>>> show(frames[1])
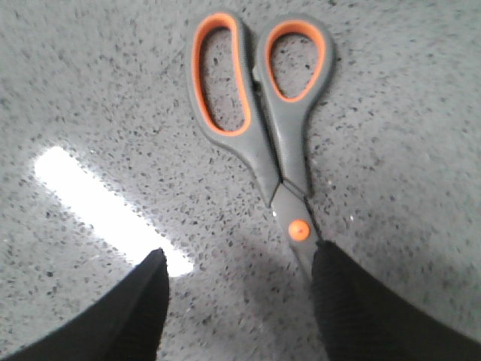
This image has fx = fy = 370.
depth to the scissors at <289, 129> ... 18.4 cm
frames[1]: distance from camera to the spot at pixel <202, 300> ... 18.3 cm
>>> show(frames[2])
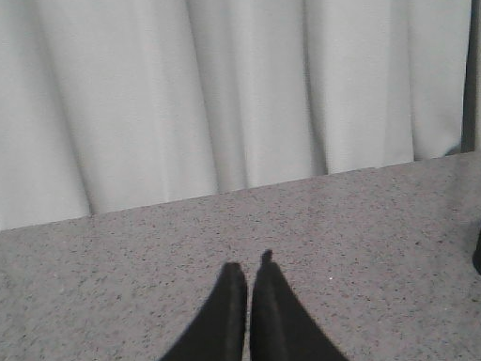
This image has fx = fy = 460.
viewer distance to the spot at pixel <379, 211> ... 54.1 cm
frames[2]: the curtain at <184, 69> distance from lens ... 50.5 cm
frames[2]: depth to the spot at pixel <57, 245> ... 51.7 cm
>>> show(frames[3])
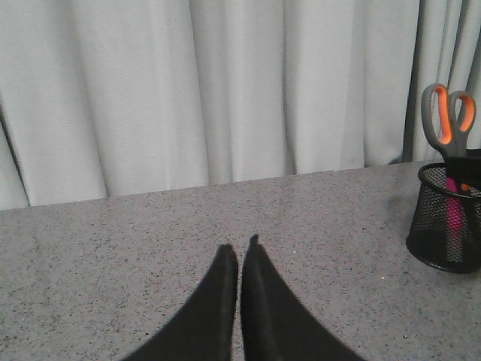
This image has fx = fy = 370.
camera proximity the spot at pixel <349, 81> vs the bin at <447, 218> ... The bin at <447, 218>
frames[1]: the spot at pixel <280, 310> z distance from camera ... 18.2 cm
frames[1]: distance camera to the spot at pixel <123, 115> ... 19.9 cm
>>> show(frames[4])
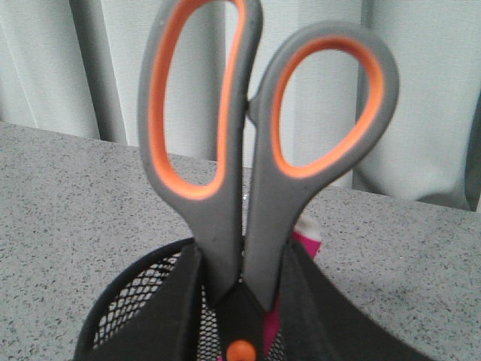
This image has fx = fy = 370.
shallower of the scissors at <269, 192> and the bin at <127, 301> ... The scissors
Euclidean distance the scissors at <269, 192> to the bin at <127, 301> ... 7.9 cm
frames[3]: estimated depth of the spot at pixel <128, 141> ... 55.8 cm
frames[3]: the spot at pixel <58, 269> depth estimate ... 41.7 cm
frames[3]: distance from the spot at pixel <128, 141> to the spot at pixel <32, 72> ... 15.2 cm
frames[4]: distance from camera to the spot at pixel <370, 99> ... 9.6 cm
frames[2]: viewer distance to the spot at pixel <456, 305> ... 40.1 cm
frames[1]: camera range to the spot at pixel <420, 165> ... 19.0 cm
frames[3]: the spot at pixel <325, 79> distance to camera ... 57.0 cm
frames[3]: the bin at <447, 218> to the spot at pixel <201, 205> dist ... 31.2 cm
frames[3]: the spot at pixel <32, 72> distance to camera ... 46.7 cm
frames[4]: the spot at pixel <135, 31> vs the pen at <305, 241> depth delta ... 23.5 cm
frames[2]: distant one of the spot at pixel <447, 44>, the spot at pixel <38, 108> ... The spot at pixel <447, 44>
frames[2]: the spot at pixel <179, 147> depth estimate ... 54.9 cm
